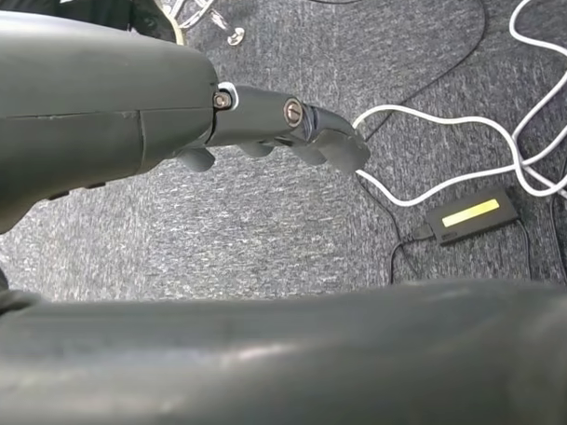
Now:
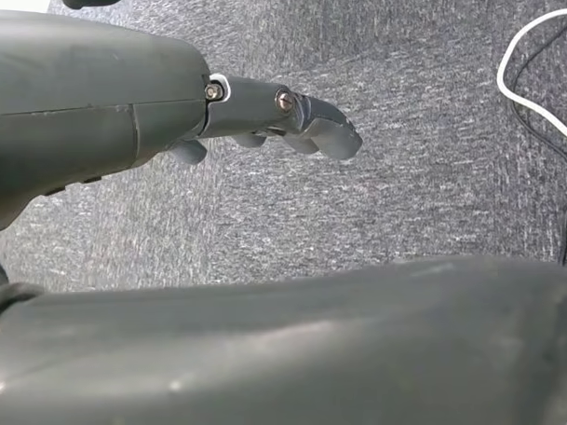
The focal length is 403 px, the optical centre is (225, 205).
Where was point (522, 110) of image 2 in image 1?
[362, 179]
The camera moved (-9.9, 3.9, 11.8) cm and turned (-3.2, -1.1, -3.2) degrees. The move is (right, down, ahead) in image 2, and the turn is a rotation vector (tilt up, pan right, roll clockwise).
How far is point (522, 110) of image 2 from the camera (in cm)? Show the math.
In image 1: (362, 179)
Lens distortion: small
With the camera's turn undone = (362, 179) rotated by (3.2, 1.1, 3.2) degrees = (373, 164)
Shift in x = 373 - 522 = -149 px
Pixels from centre = 373 - 225 = 148 px
Depth = (focal length * move right - pixels from centre * move ahead) / shift = (403 * (-9.9) - 148 * 11.8) / (-149) = (-3989.7 - 1746.4) / (-149) = -5736.1 / (-149) = 38.5 cm
